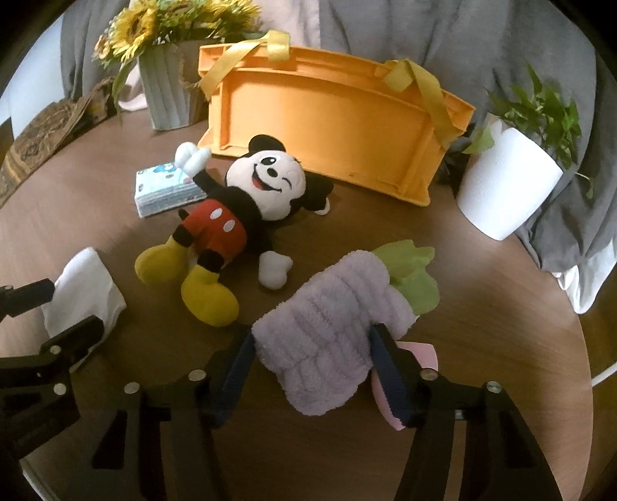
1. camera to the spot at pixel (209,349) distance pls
11.9 cm
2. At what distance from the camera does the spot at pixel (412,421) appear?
6.1 cm
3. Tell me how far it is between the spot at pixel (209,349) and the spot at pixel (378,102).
23.7 cm
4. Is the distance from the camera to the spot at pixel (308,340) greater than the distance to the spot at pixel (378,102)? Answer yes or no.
no
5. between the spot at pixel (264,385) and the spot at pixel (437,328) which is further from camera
the spot at pixel (437,328)
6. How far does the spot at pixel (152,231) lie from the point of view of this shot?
16.4 cm
